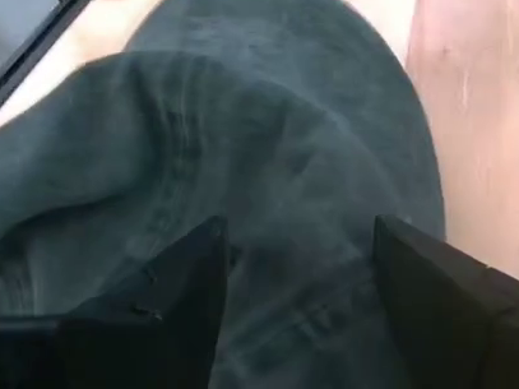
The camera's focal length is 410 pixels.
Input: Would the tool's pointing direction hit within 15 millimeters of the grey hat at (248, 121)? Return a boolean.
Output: false
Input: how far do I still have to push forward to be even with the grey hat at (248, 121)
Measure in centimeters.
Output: It's 1.5 centimeters.
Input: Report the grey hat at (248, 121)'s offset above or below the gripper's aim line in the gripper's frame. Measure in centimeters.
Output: It's 2.6 centimeters up in the gripper's frame.
